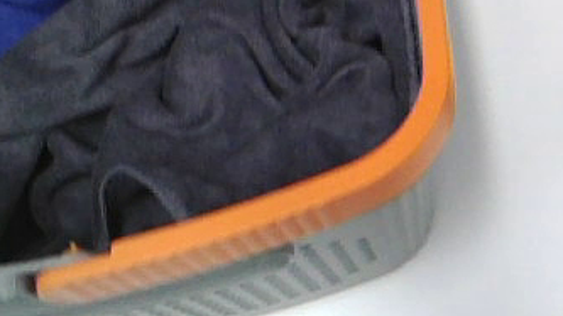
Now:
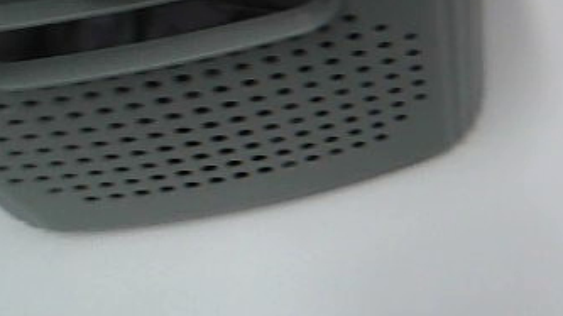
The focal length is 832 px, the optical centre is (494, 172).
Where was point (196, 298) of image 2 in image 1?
out of view
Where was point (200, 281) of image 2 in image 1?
out of view
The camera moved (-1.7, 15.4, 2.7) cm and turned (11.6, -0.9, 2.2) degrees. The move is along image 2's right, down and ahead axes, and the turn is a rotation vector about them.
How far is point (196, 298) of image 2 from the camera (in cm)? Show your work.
In image 1: out of view, so can't triangulate
Estimated depth ≈ 37.1 cm
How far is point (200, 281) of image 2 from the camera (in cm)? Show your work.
In image 1: out of view, so can't triangulate
Estimated depth ≈ 37.5 cm
